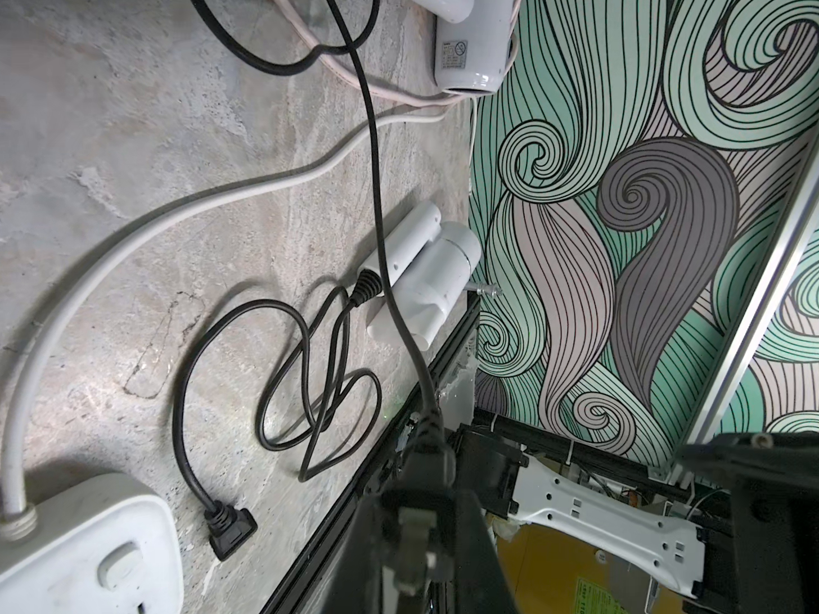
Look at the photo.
[request] How far does the black plug located at x=232, y=524 lie from the point of view of this shot? Tell me briefly.
[reply] Somewhere near 23.8 centimetres.
[request] Gripper-to-black plug located at x=232, y=524 alignment offset, please. Tell me briefly.
[reply] 11.7 centimetres to the left and 14.1 centimetres down, roughly.
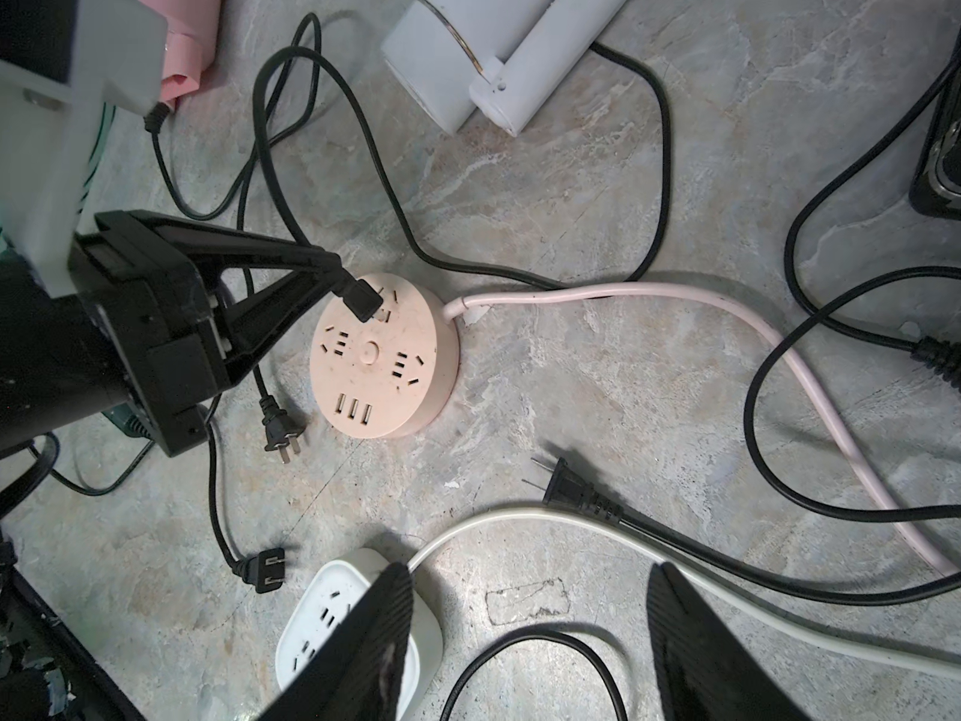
[request] How far does the round peach socket hub lie from the point of view of this shot? Tell me briefly.
[reply] Somewhere near 27.5 centimetres.
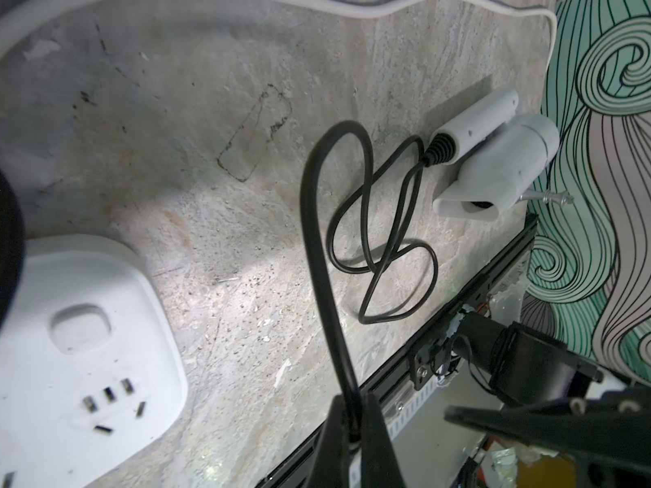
[request] How far does the square white socket hub lie from the point of view of this shot? Tell me briefly.
[reply] Somewhere near 10.9 centimetres.
